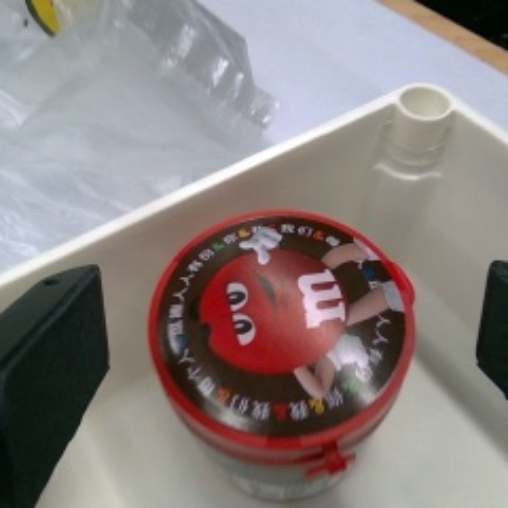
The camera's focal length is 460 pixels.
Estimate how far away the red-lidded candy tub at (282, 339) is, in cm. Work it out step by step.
Actual span ≈ 6.4 cm
Opposite edges: (167, 267), (382, 418)
Span in the image = √((382 - 167)² + (418 - 267)²) = 263 px
Distance from the camera = focal length · actual span / span in the image = 460 · 6.4 / 263 = 11.2 cm
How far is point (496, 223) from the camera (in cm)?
15.2
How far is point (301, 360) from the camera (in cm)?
10.4
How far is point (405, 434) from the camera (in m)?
0.167
